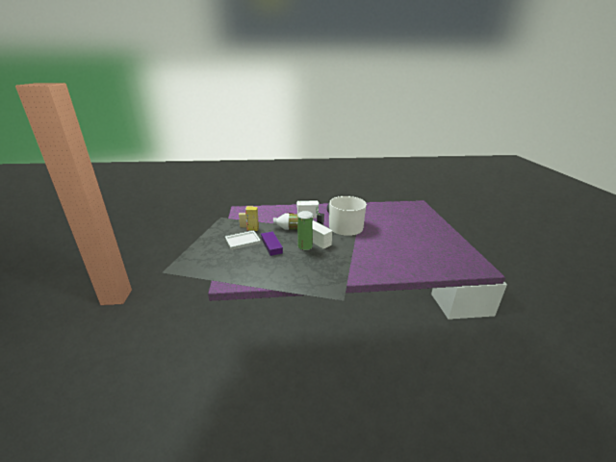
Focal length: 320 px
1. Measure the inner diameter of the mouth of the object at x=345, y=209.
13.7 cm
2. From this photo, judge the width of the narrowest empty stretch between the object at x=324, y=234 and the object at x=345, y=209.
7.7 cm
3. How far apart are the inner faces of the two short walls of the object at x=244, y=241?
10.2 cm
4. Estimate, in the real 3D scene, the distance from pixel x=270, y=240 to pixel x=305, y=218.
16.5 cm
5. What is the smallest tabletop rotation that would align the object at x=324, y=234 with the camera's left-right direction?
48°
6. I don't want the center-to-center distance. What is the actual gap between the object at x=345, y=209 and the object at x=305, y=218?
13.3 cm
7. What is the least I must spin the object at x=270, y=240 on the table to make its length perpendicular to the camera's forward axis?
69°
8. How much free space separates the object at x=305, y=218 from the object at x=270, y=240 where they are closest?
6.2 cm
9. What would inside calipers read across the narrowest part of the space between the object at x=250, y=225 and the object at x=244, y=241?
2.1 cm
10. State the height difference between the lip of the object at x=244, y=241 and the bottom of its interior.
0.9 cm
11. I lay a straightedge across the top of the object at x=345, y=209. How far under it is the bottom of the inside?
10.1 cm
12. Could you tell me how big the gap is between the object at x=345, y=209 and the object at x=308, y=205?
6.9 cm
